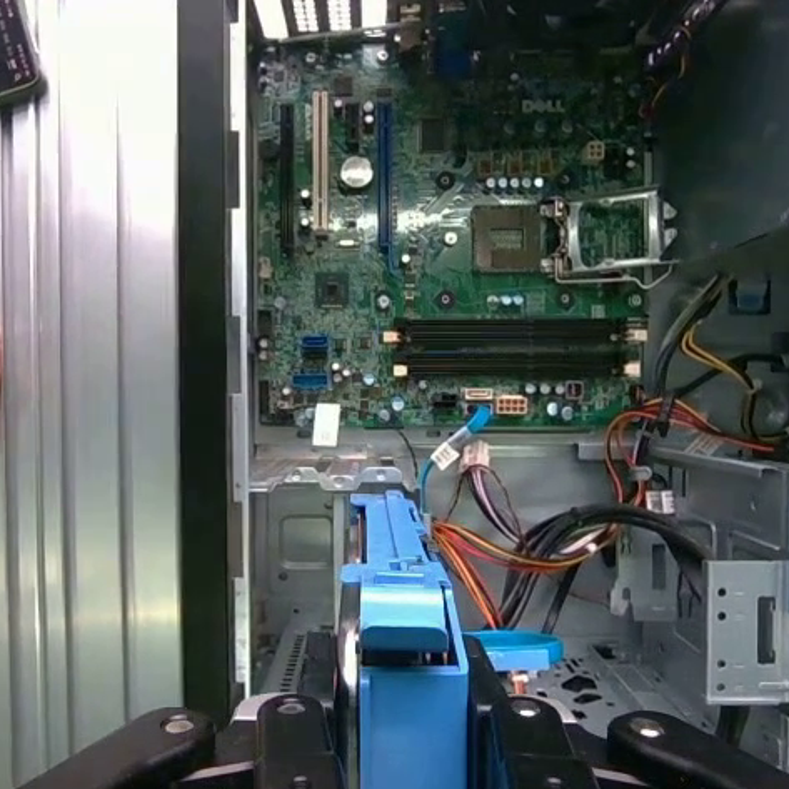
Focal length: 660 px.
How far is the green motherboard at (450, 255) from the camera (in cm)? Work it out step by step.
Physical size ≈ 21.4 cm
Endpoints: (449, 420), (452, 80)
Size in the image = sqrt((452 - 449)^2 + (420 - 80)^2) = 340 px
Depth = focal length * physical size / size in the image = 660 * 21.4 / 340 = 41.5 cm
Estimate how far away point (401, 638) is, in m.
0.13
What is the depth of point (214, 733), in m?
0.10
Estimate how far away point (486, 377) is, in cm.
41.1
